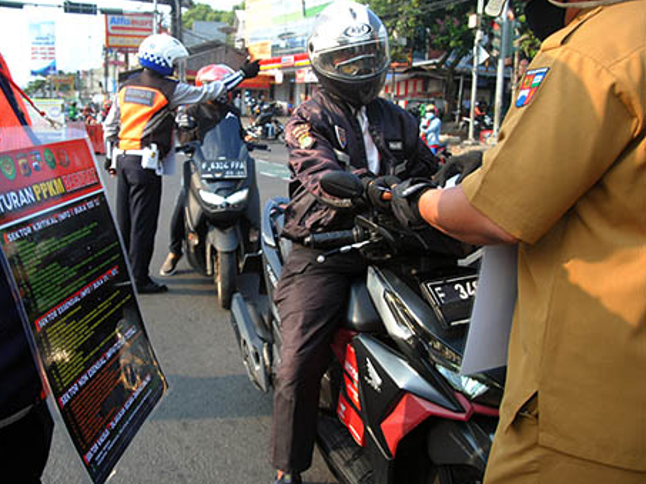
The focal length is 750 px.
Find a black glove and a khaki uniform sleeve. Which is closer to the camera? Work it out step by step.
Black glove: at (409, 202), depth ≈ 153.1 cm
Khaki uniform sleeve: at (554, 146), depth ≈ 122.5 cm
Compare the depths: 122.5 < 153.1
Closer: khaki uniform sleeve
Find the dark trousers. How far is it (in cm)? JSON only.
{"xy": [307, 347], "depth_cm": 203.5}
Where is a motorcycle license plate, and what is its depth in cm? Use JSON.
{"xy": [452, 297], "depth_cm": 173.4}
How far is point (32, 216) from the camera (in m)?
1.242
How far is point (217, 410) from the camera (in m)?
2.656
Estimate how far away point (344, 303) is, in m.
2.061
